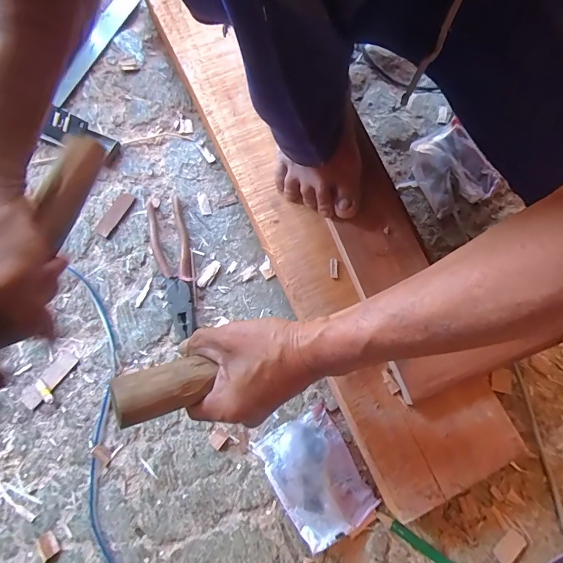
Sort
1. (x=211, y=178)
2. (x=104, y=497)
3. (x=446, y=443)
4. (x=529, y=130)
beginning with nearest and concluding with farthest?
(x=529, y=130)
(x=446, y=443)
(x=104, y=497)
(x=211, y=178)

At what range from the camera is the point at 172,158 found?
56.7 cm

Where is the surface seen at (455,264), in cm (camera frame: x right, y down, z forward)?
(11.0, -1.1, 24.1)

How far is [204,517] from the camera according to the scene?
44.8 centimetres

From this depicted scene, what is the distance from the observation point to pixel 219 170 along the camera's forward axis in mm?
563

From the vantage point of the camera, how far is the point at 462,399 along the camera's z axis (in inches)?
16.18

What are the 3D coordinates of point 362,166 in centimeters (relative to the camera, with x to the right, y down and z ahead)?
(9.5, -13.5, 44.8)

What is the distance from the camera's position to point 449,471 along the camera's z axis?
401mm

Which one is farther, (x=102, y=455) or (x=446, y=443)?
(x=102, y=455)

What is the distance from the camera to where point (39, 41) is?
269 millimetres

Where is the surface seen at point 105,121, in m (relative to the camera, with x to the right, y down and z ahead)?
(-0.264, -0.243, 0.585)

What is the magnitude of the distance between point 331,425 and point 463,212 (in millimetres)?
347

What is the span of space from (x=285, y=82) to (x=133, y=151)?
40.3 cm

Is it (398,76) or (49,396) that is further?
(398,76)

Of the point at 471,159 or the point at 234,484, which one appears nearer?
the point at 234,484

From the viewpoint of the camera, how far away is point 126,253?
1.742ft

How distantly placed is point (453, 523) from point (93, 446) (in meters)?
0.425

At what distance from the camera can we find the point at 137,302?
513mm

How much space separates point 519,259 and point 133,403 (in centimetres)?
26.9

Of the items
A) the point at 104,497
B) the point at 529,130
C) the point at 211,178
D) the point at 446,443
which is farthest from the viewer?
the point at 211,178

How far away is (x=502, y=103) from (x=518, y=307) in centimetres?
26.5

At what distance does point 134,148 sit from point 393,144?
1.266ft

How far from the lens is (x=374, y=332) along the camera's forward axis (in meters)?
0.263
